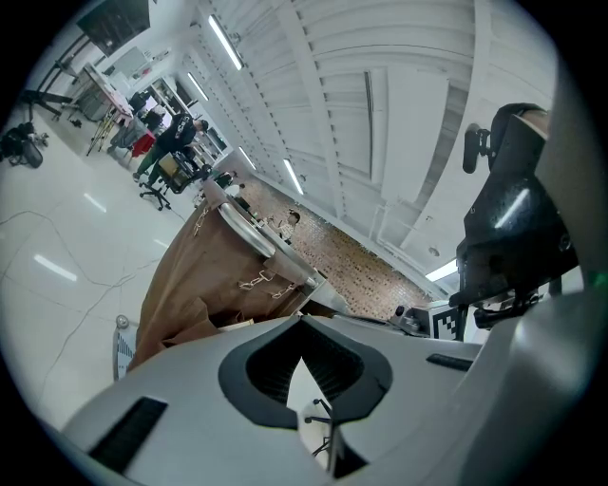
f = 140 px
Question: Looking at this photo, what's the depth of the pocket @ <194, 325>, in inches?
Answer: 8.3

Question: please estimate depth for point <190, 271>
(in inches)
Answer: 8.9

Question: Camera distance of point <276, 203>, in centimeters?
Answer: 452.5

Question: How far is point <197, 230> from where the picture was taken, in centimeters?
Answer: 23.9

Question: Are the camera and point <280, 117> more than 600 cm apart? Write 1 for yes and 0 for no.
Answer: 0

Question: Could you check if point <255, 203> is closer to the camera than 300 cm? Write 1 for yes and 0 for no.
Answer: 0

